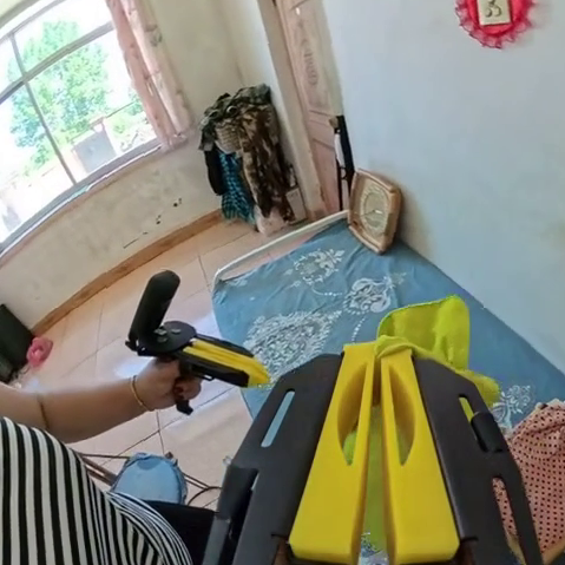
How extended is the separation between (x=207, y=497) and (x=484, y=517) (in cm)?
160.0

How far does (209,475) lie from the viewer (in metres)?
1.41

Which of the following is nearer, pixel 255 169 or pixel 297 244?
pixel 297 244

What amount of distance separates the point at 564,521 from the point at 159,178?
3.53 meters

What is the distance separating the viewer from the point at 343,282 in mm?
1408

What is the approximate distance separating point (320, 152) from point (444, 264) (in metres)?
1.33

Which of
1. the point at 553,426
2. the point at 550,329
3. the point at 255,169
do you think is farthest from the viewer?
the point at 255,169

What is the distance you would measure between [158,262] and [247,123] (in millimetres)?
1616

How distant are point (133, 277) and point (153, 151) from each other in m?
1.20

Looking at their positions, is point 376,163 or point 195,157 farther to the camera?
point 195,157

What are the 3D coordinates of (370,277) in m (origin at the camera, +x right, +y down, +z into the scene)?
(0.370, -0.026, 1.372)

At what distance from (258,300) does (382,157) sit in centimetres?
81.7

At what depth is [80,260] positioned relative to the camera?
3.19 meters

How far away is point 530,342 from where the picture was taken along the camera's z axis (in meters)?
0.88

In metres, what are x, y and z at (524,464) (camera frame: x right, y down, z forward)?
(0.517, 0.384, 0.508)

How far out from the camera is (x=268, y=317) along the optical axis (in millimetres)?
1395

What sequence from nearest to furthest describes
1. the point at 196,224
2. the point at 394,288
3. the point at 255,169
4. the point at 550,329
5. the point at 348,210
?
the point at 550,329 < the point at 394,288 < the point at 348,210 < the point at 255,169 < the point at 196,224

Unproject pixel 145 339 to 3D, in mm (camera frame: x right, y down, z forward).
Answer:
(-198, 72, 461)

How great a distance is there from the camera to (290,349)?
1.23m

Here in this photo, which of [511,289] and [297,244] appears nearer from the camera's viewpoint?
[511,289]

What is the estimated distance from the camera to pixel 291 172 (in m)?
2.65

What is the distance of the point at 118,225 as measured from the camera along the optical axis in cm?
316.8

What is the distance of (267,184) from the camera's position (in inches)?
101.49
